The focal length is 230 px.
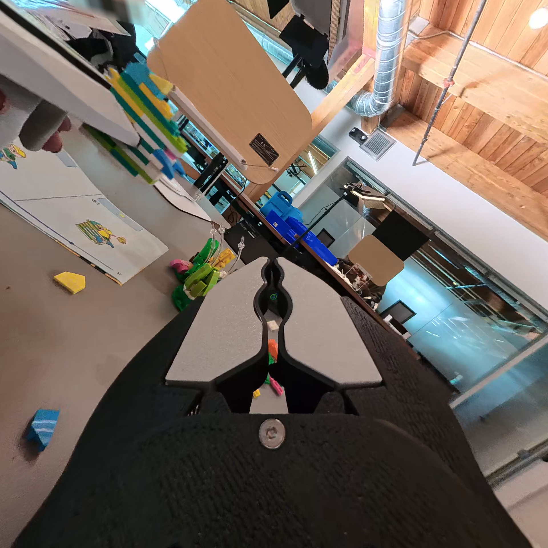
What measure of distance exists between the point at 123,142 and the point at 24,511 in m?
0.161

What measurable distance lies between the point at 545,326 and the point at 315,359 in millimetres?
4612

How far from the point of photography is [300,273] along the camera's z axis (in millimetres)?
111

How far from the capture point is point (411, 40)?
2537 mm

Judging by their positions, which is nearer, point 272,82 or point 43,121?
point 43,121

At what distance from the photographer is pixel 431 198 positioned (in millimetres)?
3485

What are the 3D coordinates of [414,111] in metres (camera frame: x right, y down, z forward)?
(2.168, -2.502, 3.539)

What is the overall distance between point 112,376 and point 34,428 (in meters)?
0.043

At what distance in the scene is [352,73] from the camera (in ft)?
8.909

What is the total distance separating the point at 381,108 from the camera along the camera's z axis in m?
2.810

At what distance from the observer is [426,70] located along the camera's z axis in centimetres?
249.0

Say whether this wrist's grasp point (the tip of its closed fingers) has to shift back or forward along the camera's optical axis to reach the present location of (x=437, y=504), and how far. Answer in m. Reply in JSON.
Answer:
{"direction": "back", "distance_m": 0.104}

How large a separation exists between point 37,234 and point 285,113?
0.571m

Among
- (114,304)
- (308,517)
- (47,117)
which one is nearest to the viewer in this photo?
(308,517)

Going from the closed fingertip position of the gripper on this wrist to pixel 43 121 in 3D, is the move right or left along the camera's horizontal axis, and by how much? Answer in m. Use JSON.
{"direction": "left", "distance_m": 0.127}

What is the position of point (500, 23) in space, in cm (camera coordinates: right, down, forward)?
(203.3, -224.8, 206.3)

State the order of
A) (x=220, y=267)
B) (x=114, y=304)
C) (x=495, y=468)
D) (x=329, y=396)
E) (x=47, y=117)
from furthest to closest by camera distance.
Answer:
1. (x=495, y=468)
2. (x=220, y=267)
3. (x=114, y=304)
4. (x=47, y=117)
5. (x=329, y=396)

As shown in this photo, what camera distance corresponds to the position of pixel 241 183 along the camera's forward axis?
12.438ft

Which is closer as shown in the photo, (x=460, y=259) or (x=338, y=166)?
(x=460, y=259)

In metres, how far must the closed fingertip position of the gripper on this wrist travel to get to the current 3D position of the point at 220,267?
0.170

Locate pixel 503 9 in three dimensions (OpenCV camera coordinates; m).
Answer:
(1.981, -2.279, 1.983)

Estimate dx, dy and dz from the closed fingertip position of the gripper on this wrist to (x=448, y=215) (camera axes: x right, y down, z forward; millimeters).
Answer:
(2571, -853, 3248)

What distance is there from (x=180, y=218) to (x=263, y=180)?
235mm

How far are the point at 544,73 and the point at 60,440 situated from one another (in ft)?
12.332

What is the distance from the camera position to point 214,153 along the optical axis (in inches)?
143.17

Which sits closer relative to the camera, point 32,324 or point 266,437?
point 266,437

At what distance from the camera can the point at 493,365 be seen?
314.1 centimetres
